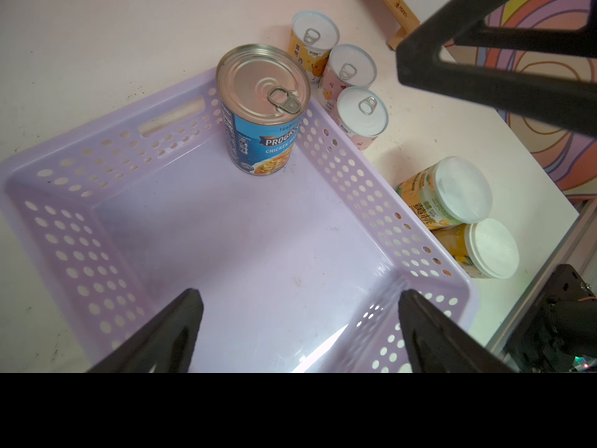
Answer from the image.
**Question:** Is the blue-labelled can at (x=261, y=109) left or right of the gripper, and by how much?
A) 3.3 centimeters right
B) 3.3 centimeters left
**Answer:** B

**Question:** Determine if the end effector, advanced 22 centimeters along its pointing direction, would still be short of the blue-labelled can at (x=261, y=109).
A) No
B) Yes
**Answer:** A

